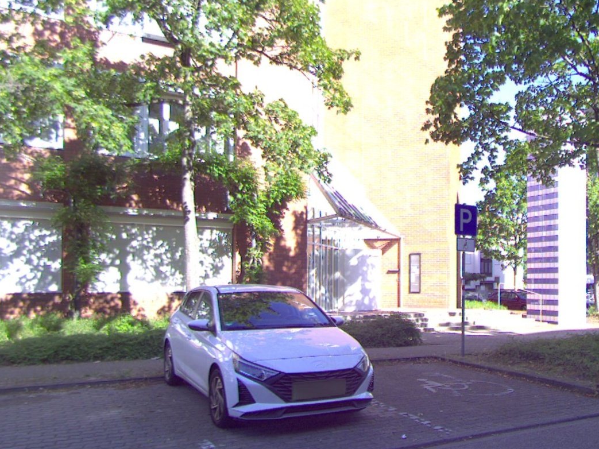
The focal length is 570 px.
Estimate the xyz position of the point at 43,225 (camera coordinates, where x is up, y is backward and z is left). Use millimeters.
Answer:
(-73, -16114, 6666)

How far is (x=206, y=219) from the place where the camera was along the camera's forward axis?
57.8 feet

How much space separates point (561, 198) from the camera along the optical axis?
21.6 meters

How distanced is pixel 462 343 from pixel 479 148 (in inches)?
169

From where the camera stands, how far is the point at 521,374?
849cm

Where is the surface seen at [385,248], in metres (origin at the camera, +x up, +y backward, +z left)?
(-1.01, -24.67, -3.79)

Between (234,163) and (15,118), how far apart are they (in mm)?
6834

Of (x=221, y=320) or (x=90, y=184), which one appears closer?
(x=221, y=320)

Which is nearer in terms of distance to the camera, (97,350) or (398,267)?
(97,350)

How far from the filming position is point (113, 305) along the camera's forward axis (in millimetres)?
16365

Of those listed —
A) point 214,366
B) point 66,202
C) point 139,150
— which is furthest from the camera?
point 139,150

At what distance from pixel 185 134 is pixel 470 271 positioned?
5183 centimetres

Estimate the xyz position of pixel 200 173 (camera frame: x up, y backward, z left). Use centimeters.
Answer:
(142, -1755, 288)

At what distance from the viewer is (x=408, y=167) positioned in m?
24.6

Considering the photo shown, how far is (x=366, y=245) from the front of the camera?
2185cm

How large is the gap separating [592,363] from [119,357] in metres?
8.41

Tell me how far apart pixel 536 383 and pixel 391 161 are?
1773 cm

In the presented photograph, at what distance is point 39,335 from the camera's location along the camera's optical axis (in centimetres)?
1148

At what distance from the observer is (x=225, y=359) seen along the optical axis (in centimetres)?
586

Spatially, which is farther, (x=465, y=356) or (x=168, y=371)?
(x=465, y=356)

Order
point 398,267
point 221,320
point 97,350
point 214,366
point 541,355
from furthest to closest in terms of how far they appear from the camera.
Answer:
point 398,267, point 97,350, point 541,355, point 221,320, point 214,366

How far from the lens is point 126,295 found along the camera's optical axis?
54.2ft

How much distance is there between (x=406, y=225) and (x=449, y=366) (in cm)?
1524
